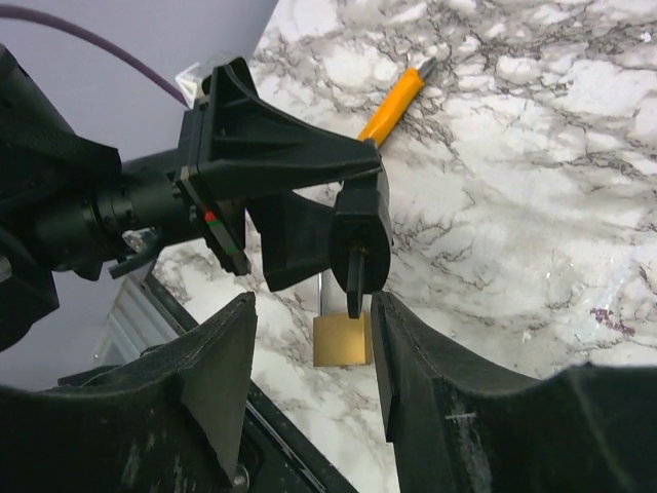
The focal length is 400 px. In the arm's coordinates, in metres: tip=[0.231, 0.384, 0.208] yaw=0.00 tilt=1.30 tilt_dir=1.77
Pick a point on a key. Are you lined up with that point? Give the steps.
Key: pixel (354, 279)
Spot straight below the gripper: (480, 349)
Offset right in the picture ≈ -0.006 m
Offset up in the picture ≈ 0.018 m
Picture right, in the arm's axes = (cos(yaw), sin(yaw)) = (cos(0.00), sin(0.00)) = (1.000, 0.000)
Picture up, in the arm's axes = (-sin(yaw), cos(yaw)) = (0.000, 1.000)
Move = offset right × picture right + offset up × picture up = -0.006 × (1.000, 0.000) + 0.018 × (0.000, 1.000) = (-0.006, 0.018) m
Target = tip + move = (0.231, 0.384) + (-0.006, 0.018) = (0.225, 0.402) m
Distance to move = √((-0.006)² + 0.018²) = 0.019 m
Lined up (within 0.02 m)? 0.019 < 0.02, so yes
